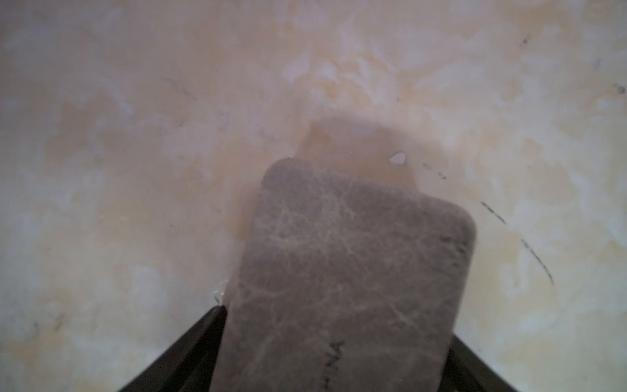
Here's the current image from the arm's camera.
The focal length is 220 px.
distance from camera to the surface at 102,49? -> 9.1 centimeters
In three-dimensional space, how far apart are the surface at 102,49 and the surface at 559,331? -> 22.6 centimeters
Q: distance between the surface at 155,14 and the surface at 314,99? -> 7.3 centimeters
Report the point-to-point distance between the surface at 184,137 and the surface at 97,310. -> 8.0 centimeters
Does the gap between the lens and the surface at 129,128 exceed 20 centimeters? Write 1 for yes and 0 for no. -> 0
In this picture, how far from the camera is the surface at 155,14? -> 9.1 centimeters
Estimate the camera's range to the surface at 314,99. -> 9.2 centimeters
